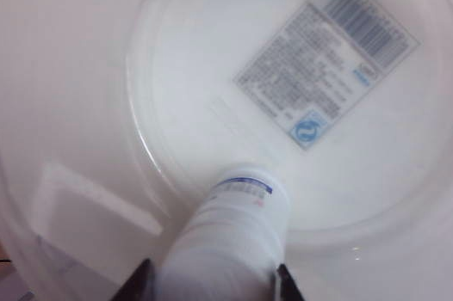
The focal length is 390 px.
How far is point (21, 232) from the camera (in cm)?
18.7
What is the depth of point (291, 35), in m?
0.153
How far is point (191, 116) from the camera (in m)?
0.165
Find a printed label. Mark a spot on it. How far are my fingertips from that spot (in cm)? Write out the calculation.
Where the fingertips would meet: pixel (212, 266), depth ≈ 9.6 cm
Printed label: pixel (341, 44), depth ≈ 15.1 cm
Ahead = object depth - fingertip depth = 15.1 - 9.6 = 5.5 cm
Right of the fingertips ≈ 4.4 cm
Down from the fingertips ≈ -6.4 cm
Straight-line distance = √(ahead² + right² + down²) = √(5.5² + 4.4² + (-6.4)²) = 9.5 cm
